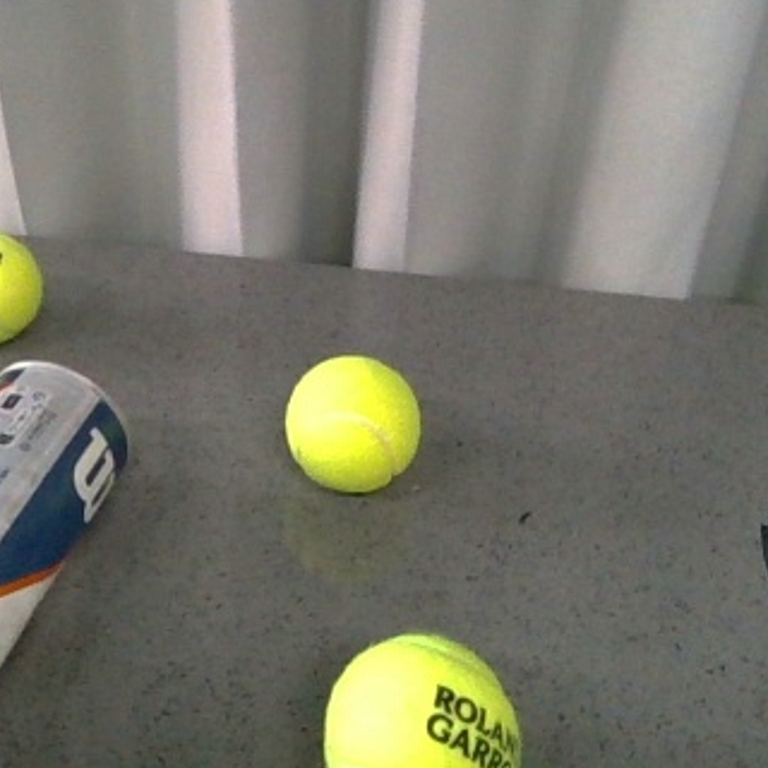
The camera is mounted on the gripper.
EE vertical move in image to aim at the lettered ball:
down
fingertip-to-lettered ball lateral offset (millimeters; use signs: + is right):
39
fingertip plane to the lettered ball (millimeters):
111
